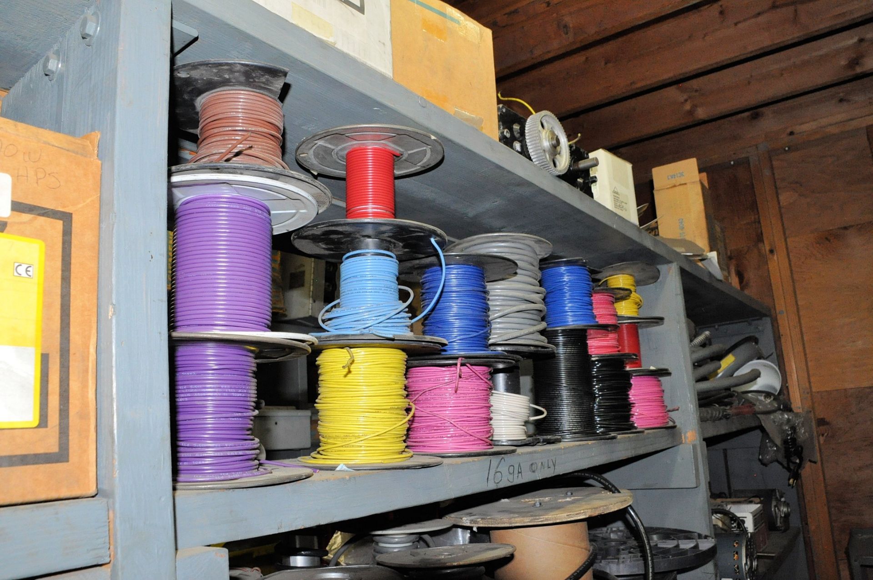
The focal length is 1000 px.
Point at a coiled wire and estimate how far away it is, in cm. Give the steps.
Pixel: (373, 296)
Edge pixels: (318, 323), (444, 260)
Span in the image = √((444 − 318)² + (323 − 260)²) = 141 px
True span ≈ 11.4 cm
Depth = focal length × true span ÷ span in the image = 1000 × 11.4 ÷ 141 = 80.9 cm
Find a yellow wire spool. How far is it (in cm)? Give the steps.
Pixel: (361, 406)
Edge pixels: (358, 462), (365, 348)
Span in the image = √((365 − 358)² + (462 − 348)²) = 114 px
True span ≈ 9.0 cm
Depth = focal length × true span ÷ span in the image = 1000 × 9.0 ÷ 114 = 78.9 cm
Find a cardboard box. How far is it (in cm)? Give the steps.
Pixel: (684, 204)
Edge pixels: (668, 165), (706, 251)
Span in the image = √((706 − 668)² + (251 − 165)²) = 94 px
True span ≈ 16.9 cm
Depth = focal length × true span ÷ span in the image = 1000 × 16.9 ÷ 94 = 179.8 cm
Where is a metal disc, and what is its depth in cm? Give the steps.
Pixel: (544, 508)
Edge pixels: (446, 519), (631, 498)
Span in the image = √((631 − 446)² + (519 − 498)²) = 186 px
True span ≈ 18.1 cm
Depth = focal length × true span ÷ span in the image = 1000 × 18.1 ÷ 186 = 97.3 cm
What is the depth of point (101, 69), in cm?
61.3
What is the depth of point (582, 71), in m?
1.72
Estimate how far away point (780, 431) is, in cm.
174.7
